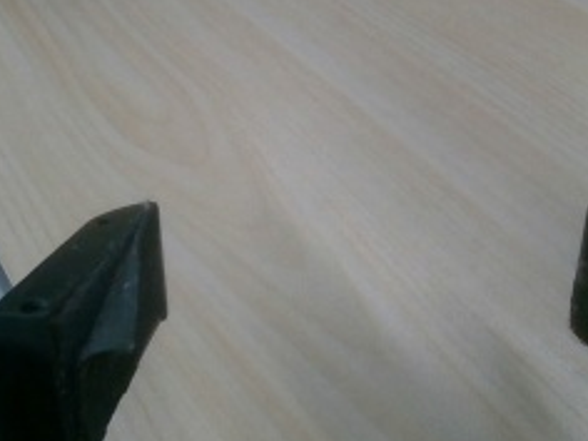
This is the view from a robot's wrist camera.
Tell me the distance from the camera to point x=108, y=138. around 17.8 cm
Estimate the camera's range to point x=85, y=424. around 7.2 cm
Depth estimate for point x=504, y=312, please. around 13.2 cm
depth of point x=322, y=21 around 18.9 cm
Report the depth value at point x=252, y=200. around 15.8 cm
Depth to point x=477, y=205, please. around 14.7 cm
